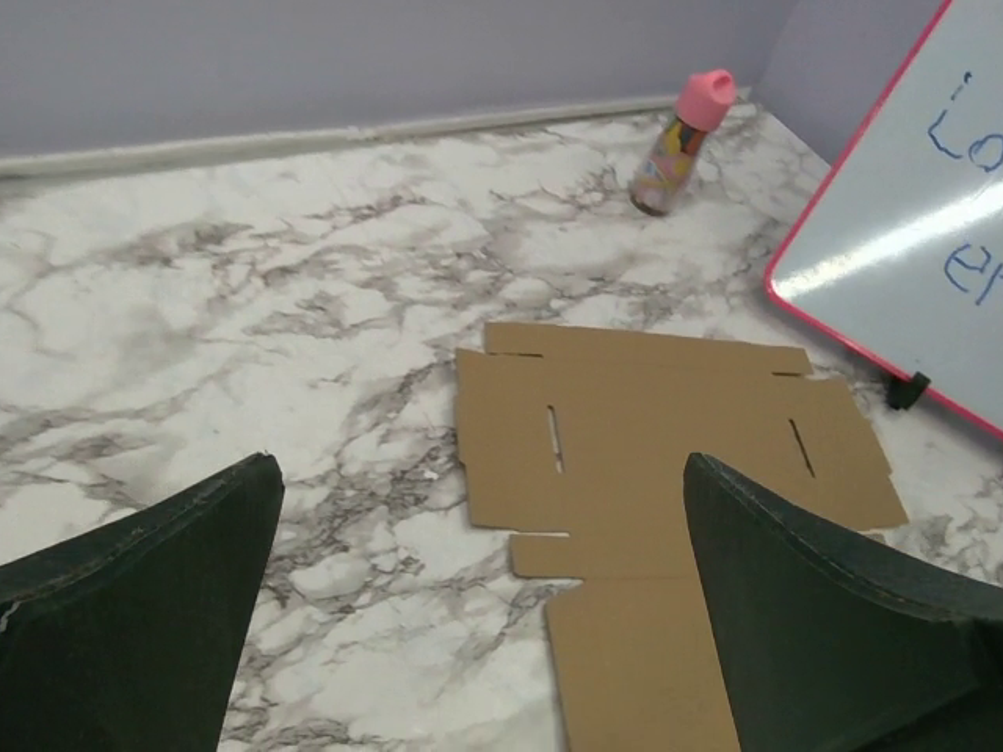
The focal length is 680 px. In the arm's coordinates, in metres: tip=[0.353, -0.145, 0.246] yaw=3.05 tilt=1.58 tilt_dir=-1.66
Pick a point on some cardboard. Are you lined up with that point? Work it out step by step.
Cardboard: at (591, 406)
Going straight down, the gripper lands at: (364, 732)
Error right in the image: about 0.128 m
Error up in the image: about 0.213 m
Image right, in the arm's axes = (cos(yaw), sin(yaw)) = (cos(3.05), sin(3.05)) = (-0.996, 0.091)
Image up, in the arm's axes = (-sin(yaw), cos(yaw)) = (-0.091, -0.996)
Move = error right * image right + error up * image up = 0.128 * (-0.996, 0.091) + 0.213 * (-0.091, -0.996) = (-0.147, -0.201) m
New position = tip + move = (0.353, -0.145) + (-0.147, -0.201) = (0.206, -0.346) m
Length of the move = sqrt((-0.147)^2 + (-0.201)^2) = 0.249 m
Lined up (within 0.02 m)? 0.249 >= 0.02, so no
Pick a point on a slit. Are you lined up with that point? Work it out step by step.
Slit: at (554, 431)
Going straight down, the gripper lands at: (364, 732)
Error right in the image: about 0.100 m
Error up in the image: about 0.188 m
Image right, in the arm's axes = (cos(yaw), sin(yaw)) = (cos(3.05), sin(3.05)) = (-0.996, 0.091)
Image up, in the arm's axes = (-sin(yaw), cos(yaw)) = (-0.091, -0.996)
Move = error right * image right + error up * image up = 0.100 * (-0.996, 0.091) + 0.188 * (-0.091, -0.996) = (-0.117, -0.178) m
New position = tip + move = (0.353, -0.145) + (-0.117, -0.178) = (0.236, -0.323) m
Length of the move = sqrt((-0.117)^2 + (-0.178)^2) = 0.213 m
Lined up (within 0.02 m)? 0.213 >= 0.02, so no
